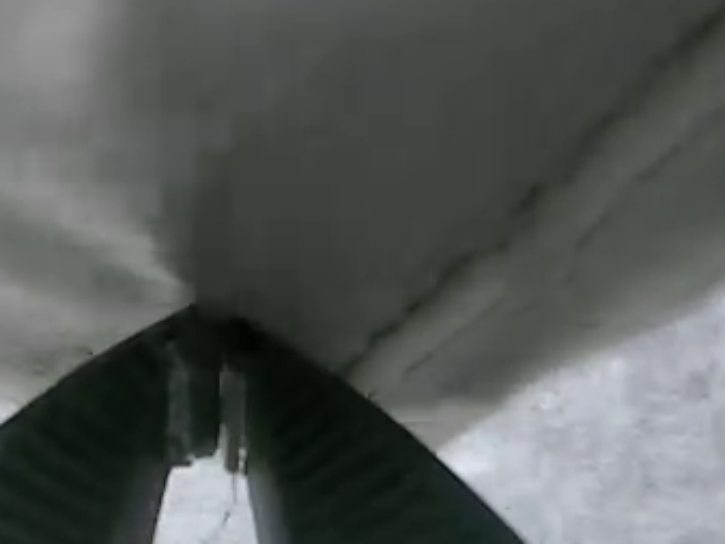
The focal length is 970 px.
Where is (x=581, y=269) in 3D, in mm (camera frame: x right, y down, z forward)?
(29, 0, 131)

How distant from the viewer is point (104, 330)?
0.14 m

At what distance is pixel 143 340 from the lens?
0.12m

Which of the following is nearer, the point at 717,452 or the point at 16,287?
the point at 16,287

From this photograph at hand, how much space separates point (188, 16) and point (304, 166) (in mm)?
25

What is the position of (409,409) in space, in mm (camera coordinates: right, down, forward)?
(7, 21, 151)

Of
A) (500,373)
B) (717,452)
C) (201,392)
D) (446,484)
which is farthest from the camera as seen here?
(717,452)

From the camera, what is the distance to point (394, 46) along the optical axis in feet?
0.36

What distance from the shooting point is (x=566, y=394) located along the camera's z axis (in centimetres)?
15.9

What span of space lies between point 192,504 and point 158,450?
0.251ft

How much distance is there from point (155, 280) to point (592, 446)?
0.263 ft

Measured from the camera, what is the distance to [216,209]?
125 mm

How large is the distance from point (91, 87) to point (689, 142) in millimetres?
71

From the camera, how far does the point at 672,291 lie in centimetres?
13.4

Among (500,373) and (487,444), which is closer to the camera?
(500,373)

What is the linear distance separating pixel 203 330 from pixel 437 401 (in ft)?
0.13

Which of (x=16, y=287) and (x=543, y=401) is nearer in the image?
(x=16, y=287)

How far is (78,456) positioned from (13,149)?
0.04m

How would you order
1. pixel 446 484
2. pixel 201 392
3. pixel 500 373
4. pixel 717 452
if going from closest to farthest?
1. pixel 446 484
2. pixel 201 392
3. pixel 500 373
4. pixel 717 452

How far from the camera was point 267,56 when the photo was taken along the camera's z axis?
0.361 ft

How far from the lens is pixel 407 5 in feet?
0.35

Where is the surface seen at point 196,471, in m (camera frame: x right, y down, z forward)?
(-0.030, 0.036, 0.177)

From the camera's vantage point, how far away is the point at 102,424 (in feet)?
0.36
